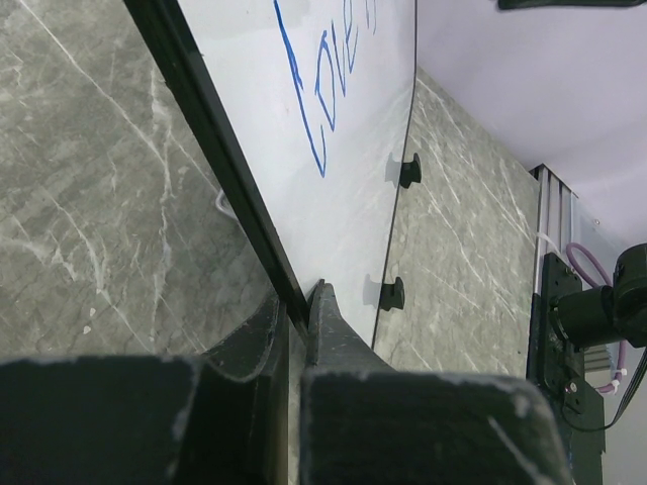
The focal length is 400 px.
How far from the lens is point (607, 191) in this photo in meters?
0.636

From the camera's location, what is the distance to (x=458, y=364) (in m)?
0.366

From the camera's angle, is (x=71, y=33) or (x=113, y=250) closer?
(x=113, y=250)

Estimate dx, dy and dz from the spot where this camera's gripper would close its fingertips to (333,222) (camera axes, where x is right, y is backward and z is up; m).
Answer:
(0.011, -0.020, 0.027)

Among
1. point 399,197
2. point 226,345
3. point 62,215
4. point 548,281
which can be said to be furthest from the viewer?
point 548,281

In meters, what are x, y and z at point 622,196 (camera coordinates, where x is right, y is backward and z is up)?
(0.487, -0.635, 0.079)

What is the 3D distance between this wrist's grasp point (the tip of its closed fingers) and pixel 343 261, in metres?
0.047

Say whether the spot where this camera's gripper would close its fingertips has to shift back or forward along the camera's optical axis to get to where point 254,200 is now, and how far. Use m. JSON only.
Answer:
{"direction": "back", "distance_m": 0.052}

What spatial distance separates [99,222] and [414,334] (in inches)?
10.43

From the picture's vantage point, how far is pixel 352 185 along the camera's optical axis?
204 mm

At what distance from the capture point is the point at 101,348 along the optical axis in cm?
22.5

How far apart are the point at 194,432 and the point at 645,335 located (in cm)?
48.2

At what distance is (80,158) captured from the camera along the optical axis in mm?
261

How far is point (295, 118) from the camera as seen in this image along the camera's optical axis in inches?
4.73

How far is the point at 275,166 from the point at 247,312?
19.0cm

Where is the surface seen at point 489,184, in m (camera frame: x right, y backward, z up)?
(0.227, -0.532, 0.082)

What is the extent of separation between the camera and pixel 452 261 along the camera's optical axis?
0.424 meters

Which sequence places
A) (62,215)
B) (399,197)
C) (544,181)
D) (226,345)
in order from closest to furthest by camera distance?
(226,345) < (62,215) < (399,197) < (544,181)

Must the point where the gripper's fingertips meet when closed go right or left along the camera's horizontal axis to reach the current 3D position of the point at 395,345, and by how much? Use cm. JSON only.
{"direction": "right", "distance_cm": 6.9}

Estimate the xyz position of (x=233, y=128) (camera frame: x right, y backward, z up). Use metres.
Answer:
(-0.019, -0.086, 0.025)

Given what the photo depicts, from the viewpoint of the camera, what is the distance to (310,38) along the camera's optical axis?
0.128m

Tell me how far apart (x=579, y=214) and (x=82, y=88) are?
2.293 ft

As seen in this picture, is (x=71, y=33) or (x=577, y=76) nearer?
(x=71, y=33)

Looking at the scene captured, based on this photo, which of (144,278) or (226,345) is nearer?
(226,345)

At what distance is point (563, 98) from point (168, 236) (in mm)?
556

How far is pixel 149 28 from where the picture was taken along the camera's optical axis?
0.066 m

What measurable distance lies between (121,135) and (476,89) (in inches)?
19.32
